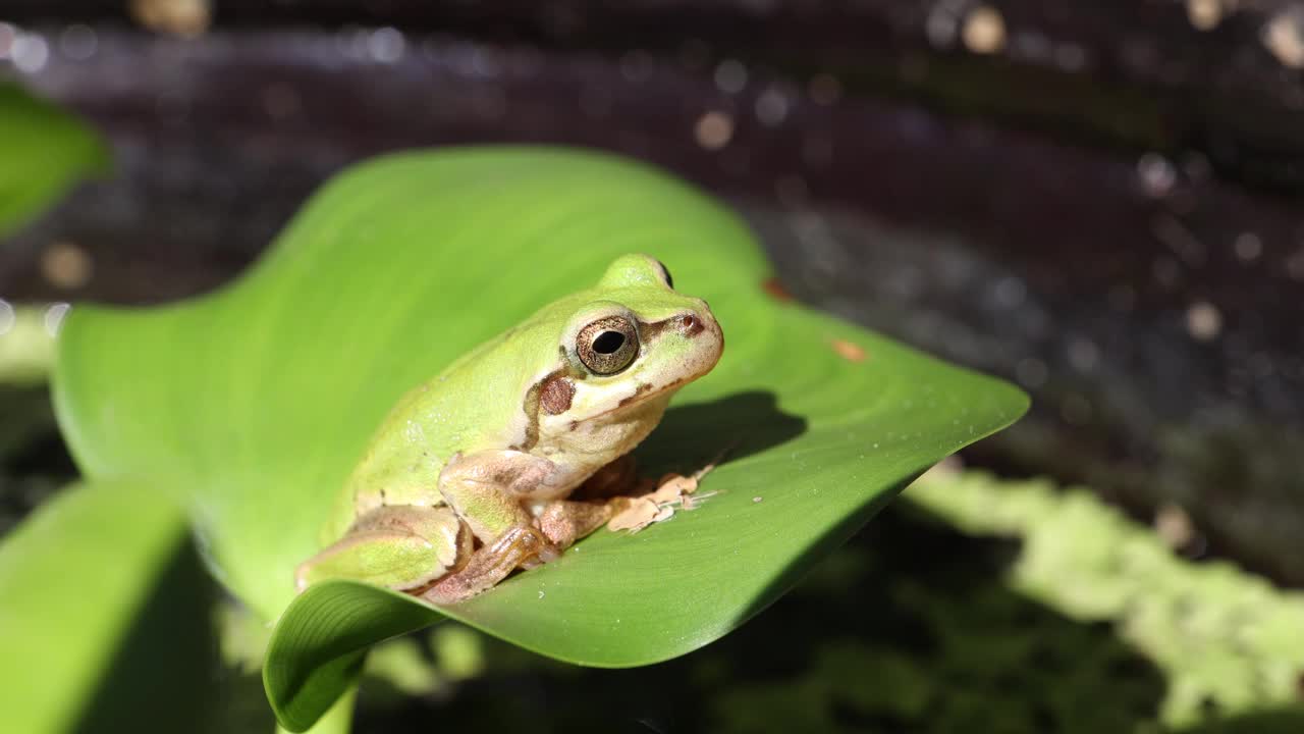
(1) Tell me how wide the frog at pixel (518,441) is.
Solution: 1.4 cm
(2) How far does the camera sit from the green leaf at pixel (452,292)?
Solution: 13.1 cm
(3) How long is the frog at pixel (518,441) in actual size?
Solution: 3.1 cm
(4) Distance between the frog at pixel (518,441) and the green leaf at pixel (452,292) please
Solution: 1.9 cm
